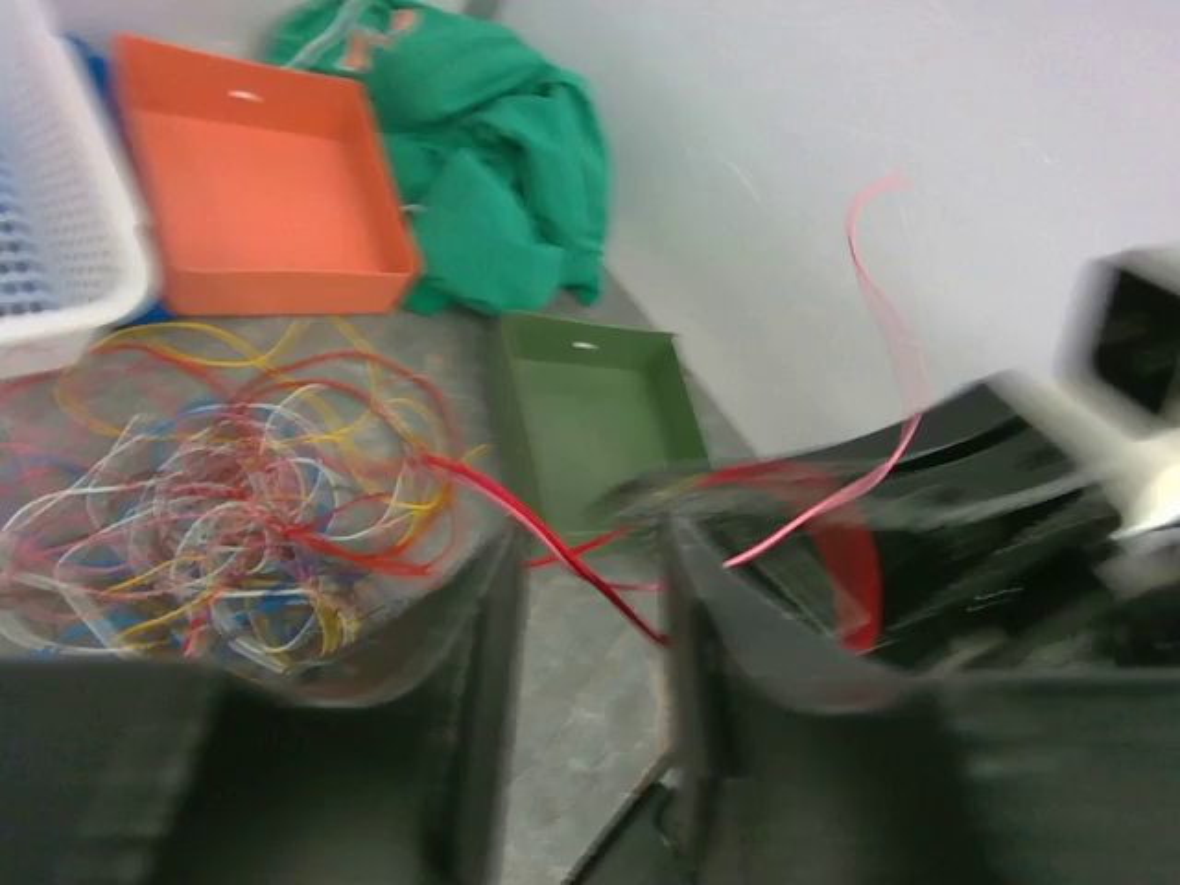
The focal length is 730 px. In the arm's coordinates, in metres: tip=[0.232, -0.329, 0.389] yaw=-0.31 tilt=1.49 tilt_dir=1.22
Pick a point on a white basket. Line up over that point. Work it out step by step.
White basket: pixel (76, 268)
Where the gripper would land: (282, 794)
Error right in the picture ≈ -0.197 m
Error up in the picture ≈ 0.269 m
Picture right, in the arm's axes = (cos(yaw), sin(yaw)) = (cos(-0.31), sin(-0.31)) = (0.952, -0.305)
Picture up, in the arm's axes = (-sin(yaw), cos(yaw)) = (0.305, 0.952)
Move = error right × picture right + error up × picture up = -0.197 × (0.952, -0.305) + 0.269 × (0.305, 0.952) = (-0.105, 0.316) m
New position = tip + move = (0.232, -0.329) + (-0.105, 0.316) = (0.127, -0.013) m
Length of the move = √((-0.105)² + 0.316²) = 0.333 m
Lined up before the move (within 0.02 m)? 0.333 ≥ 0.02, so no
